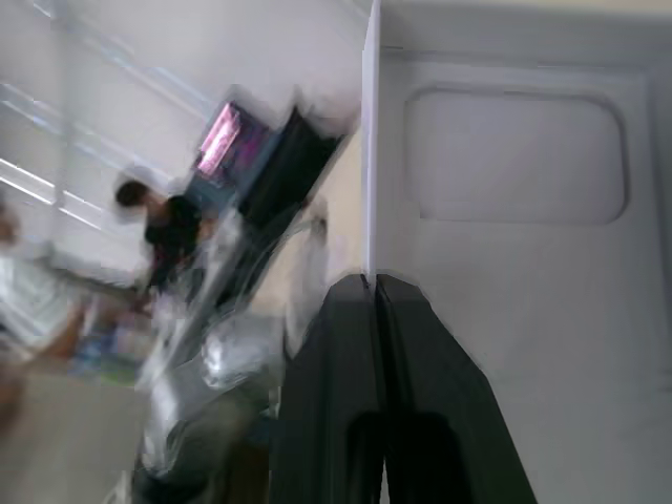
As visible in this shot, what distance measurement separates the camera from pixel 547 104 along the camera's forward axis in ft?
0.432

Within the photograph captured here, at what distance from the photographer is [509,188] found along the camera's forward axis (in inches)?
4.98

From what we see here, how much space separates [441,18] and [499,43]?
0.068 ft

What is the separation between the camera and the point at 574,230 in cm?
12.5

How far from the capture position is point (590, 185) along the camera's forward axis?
5.08 inches

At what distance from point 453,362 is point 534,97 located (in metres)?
0.105

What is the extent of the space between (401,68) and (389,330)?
0.097 m

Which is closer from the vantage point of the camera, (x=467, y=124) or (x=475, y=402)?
(x=475, y=402)

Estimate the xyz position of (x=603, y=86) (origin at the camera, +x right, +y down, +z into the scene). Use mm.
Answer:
(89, -54, 133)

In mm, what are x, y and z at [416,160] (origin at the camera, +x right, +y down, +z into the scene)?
(26, -28, 127)

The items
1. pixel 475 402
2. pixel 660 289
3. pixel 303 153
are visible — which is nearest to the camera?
pixel 475 402

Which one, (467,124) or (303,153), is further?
(303,153)

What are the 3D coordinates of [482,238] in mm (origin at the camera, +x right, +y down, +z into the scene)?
(45, -4, 124)

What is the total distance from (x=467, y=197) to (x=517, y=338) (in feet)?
0.142

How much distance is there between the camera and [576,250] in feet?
0.407

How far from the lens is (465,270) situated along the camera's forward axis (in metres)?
0.122

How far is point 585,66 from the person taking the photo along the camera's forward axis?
132mm

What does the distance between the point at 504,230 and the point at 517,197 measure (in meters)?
0.011

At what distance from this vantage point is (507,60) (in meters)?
0.130

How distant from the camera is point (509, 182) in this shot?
0.127m

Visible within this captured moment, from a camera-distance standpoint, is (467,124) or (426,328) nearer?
(426,328)

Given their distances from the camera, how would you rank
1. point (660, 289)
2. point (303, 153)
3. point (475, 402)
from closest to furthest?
1. point (475, 402)
2. point (660, 289)
3. point (303, 153)

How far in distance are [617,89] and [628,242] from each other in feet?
0.165
